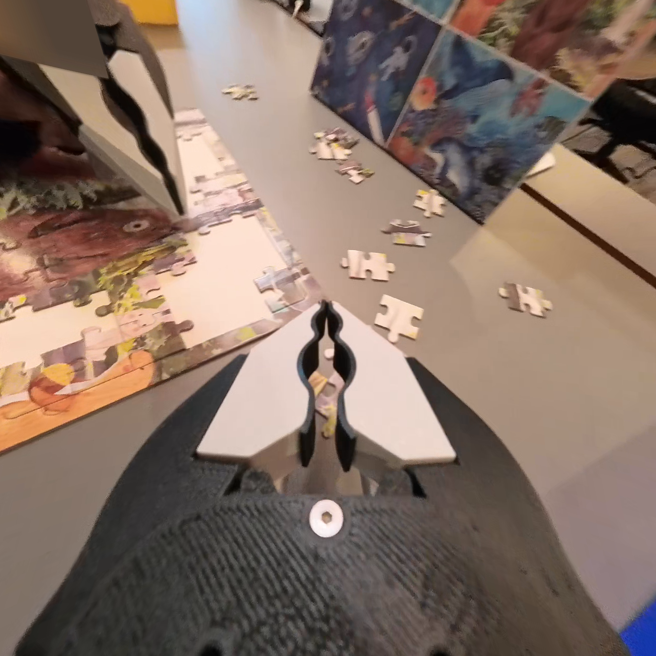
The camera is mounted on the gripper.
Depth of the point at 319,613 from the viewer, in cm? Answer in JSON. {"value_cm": 4.0}
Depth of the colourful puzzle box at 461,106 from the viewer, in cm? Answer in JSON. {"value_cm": 27.3}
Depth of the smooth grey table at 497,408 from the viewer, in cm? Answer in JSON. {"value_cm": 19.6}
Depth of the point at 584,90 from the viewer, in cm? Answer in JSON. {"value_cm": 21.6}
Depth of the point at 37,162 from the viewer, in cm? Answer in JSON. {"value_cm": 24.1}
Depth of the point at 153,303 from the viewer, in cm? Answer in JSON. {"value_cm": 19.4}
